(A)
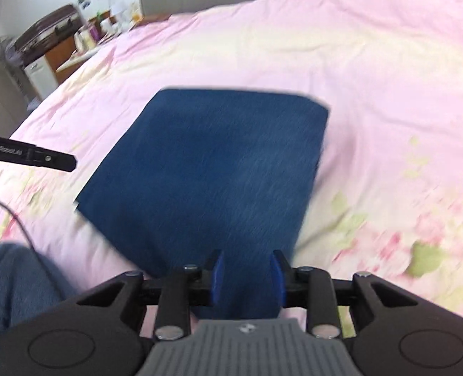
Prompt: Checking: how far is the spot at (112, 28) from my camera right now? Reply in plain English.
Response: The depth of the spot at (112, 28) is 55.5 inches.

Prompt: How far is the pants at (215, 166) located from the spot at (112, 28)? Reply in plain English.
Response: The real-world distance between the pants at (215, 166) and the spot at (112, 28) is approximately 68.4 inches.

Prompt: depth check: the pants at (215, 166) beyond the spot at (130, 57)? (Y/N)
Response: N.

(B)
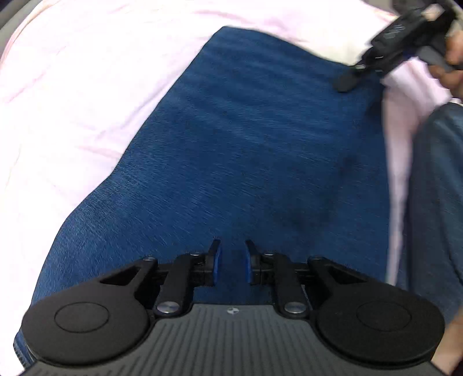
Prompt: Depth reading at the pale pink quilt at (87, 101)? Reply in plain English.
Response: The camera sees the pale pink quilt at (87, 101) at a depth of 9.9 inches.

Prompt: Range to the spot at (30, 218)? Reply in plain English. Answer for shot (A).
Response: From the look of it, the spot at (30, 218) is 15.0 inches from the camera.

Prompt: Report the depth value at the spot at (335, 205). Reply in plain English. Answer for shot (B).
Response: The spot at (335, 205) has a depth from the camera of 6.9 inches.

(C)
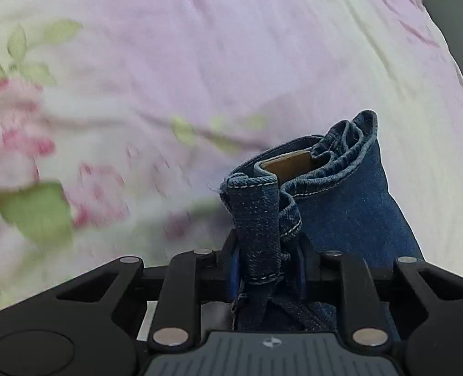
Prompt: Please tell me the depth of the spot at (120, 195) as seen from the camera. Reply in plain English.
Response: The spot at (120, 195) is at a depth of 7.1 inches.

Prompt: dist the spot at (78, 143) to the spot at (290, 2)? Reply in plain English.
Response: The straight-line distance between the spot at (78, 143) and the spot at (290, 2) is 10.6 inches.

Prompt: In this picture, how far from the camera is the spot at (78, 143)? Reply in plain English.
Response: The range from the camera to the spot at (78, 143) is 6.7 inches.

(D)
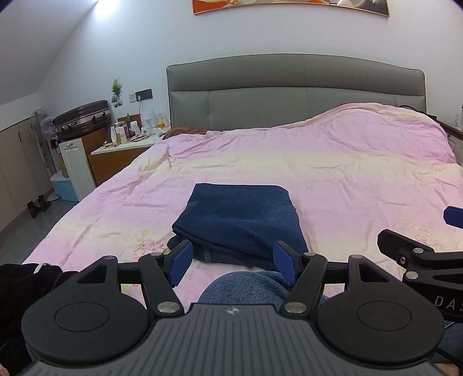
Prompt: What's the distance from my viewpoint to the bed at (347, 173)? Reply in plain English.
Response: The camera sees the bed at (347, 173) at a depth of 26.5 inches.

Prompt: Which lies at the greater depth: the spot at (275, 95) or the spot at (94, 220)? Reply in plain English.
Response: Of the spot at (275, 95) and the spot at (94, 220), the one farther from the camera is the spot at (275, 95).

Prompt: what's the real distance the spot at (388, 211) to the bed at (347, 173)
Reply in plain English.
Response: The distance from the spot at (388, 211) to the bed at (347, 173) is 8.8 inches.

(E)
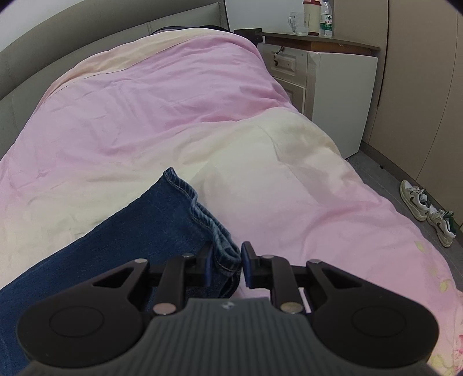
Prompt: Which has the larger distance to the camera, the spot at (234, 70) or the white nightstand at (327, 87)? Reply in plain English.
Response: Comparing how far the spot at (234, 70) and the white nightstand at (327, 87) are from the camera, the farther is the white nightstand at (327, 87).

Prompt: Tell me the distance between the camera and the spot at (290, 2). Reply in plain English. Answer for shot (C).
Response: The spot at (290, 2) is at a depth of 12.5 inches.

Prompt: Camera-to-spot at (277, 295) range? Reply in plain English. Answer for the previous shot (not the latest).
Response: The z-distance from the camera to the spot at (277, 295) is 9.7 inches.

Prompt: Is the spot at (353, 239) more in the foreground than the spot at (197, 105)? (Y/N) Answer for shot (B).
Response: Y.

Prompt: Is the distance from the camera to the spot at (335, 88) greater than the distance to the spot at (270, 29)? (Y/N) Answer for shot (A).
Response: N.

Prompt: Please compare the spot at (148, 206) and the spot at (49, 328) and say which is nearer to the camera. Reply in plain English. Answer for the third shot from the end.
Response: Of the spot at (148, 206) and the spot at (49, 328), the camera is closer to the spot at (49, 328).

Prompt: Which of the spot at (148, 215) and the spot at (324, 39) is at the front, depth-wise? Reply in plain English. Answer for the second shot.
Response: Of the spot at (324, 39) and the spot at (148, 215), the one nearer the lens is the spot at (148, 215).

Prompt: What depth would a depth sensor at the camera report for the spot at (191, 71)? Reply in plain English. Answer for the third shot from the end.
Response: The spot at (191, 71) lies at roughly 8.8 inches from the camera.

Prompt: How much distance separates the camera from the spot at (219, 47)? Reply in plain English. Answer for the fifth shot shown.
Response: The camera sees the spot at (219, 47) at a depth of 19.0 inches.

